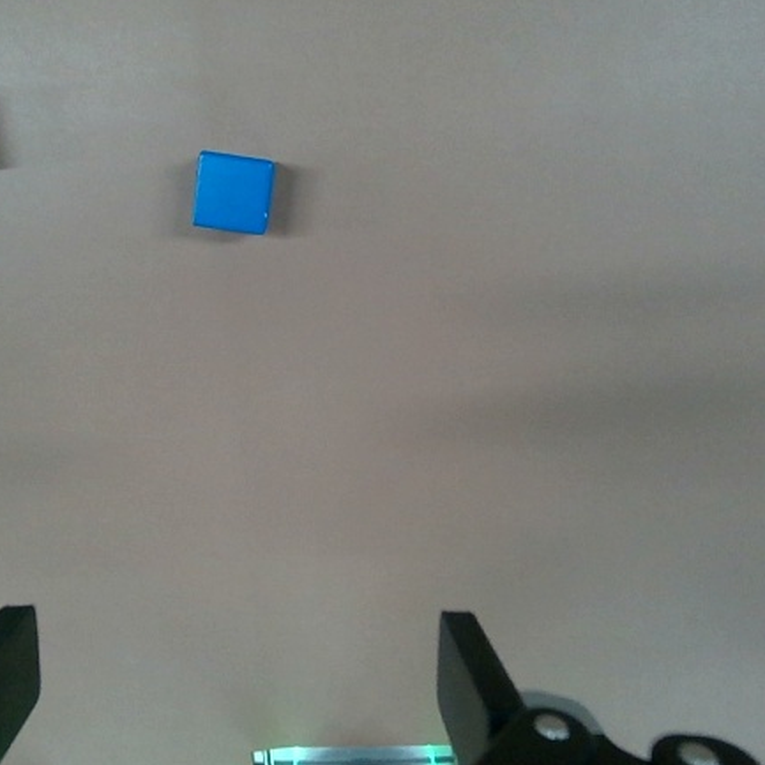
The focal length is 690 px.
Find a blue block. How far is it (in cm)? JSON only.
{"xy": [234, 182], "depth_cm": 46.2}
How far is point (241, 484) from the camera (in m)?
0.577
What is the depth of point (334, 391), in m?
0.547
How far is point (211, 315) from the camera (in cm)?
53.3
